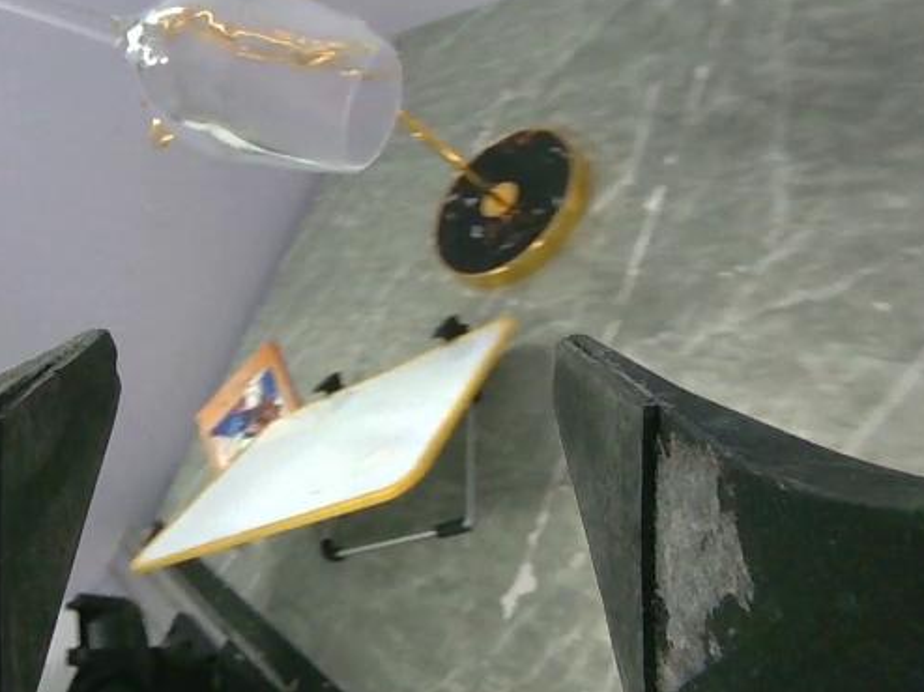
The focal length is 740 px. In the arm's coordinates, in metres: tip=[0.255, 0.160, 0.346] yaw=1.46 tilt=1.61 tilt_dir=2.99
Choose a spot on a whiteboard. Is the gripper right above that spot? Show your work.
Whiteboard: pixel (339, 457)
Where the gripper would land: (891, 660)
Gap right in the image ≈ -0.249 m
Gap up in the image ≈ 0.150 m
Image right, in the arm's axes = (cos(yaw), sin(yaw)) = (cos(1.46), sin(1.46)) = (0.111, 0.994)
Image up, in the arm's axes = (-sin(yaw), cos(yaw)) = (-0.994, 0.111)
Move = gap right × image right + gap up × image up = -0.249 × (0.111, 0.994) + 0.150 × (-0.994, 0.111) = (-0.177, -0.231) m
New position = tip + move = (0.255, 0.160) + (-0.177, -0.231) = (0.078, -0.071) m
Distance to move = √((-0.177)² + (-0.231)²) = 0.291 m
Lined up (within 0.02 m)? 0.291 ≥ 0.02, so no
